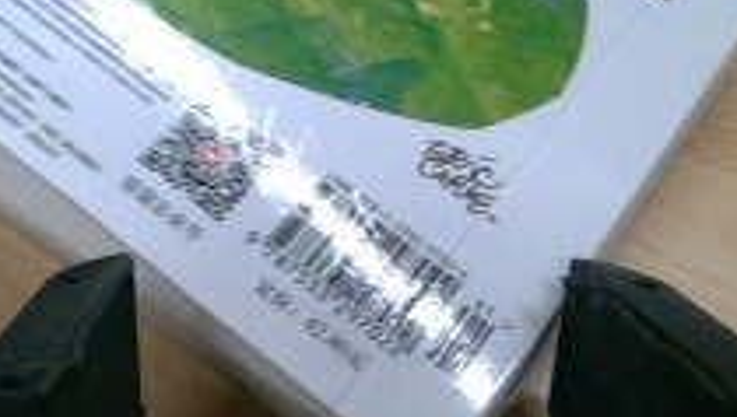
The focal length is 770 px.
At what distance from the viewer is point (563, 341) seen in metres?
0.092

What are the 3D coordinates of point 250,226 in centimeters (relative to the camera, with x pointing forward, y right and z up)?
(10.6, -1.7, -0.3)

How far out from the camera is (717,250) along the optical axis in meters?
0.129

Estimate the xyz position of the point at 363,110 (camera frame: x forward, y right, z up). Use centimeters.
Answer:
(11.7, -0.1, 1.4)

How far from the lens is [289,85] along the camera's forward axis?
11.6 centimetres

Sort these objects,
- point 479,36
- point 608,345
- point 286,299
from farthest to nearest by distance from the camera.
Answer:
point 479,36 → point 286,299 → point 608,345

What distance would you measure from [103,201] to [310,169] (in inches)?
1.17

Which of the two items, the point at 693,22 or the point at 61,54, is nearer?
the point at 61,54

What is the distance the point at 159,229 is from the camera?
10.4cm

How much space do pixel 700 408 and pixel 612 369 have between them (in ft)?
0.044

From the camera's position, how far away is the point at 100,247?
4.84 inches

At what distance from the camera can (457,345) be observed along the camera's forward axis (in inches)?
4.09

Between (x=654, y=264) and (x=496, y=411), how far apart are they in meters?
0.045

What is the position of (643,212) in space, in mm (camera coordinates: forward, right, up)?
(134, 45, -1)

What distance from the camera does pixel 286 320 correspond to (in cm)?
10.2

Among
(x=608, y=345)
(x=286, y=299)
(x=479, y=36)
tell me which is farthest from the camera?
(x=479, y=36)

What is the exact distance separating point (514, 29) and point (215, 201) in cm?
5.6

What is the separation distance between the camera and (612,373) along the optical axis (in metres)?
0.082

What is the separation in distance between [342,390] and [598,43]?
71 mm

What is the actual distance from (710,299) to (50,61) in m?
0.107

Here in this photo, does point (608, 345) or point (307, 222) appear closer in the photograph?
point (608, 345)

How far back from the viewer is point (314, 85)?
117mm

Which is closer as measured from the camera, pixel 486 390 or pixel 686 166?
pixel 486 390
